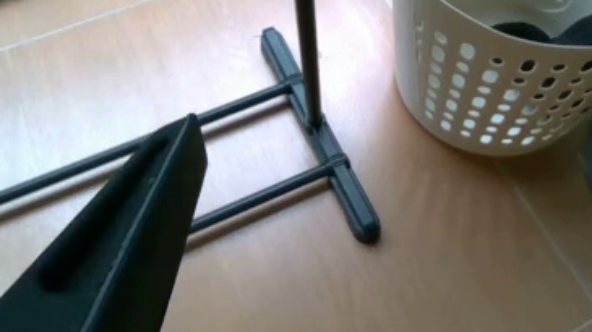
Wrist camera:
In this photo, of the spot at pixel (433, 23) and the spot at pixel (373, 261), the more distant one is the spot at pixel (373, 261).
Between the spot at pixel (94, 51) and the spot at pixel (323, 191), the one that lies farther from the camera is the spot at pixel (94, 51).
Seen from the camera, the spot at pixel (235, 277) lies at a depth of 70.9 cm.
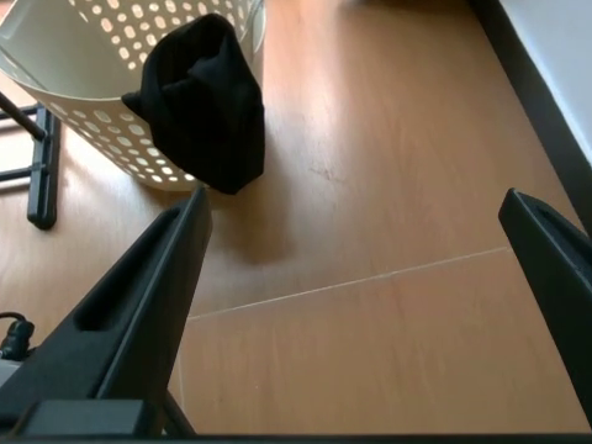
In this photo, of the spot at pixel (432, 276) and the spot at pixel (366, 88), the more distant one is the spot at pixel (366, 88).
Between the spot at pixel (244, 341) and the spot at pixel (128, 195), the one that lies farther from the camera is the spot at pixel (128, 195).
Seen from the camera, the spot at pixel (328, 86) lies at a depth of 82.4 cm.
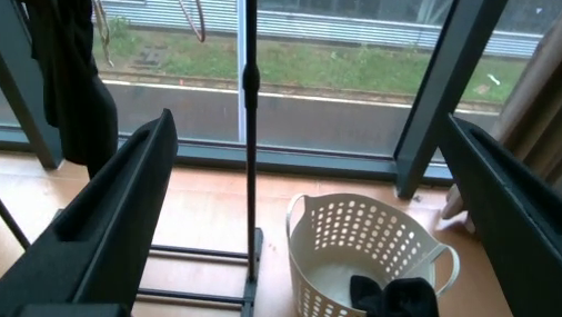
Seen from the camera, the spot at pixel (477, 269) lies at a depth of 119.5 cm.
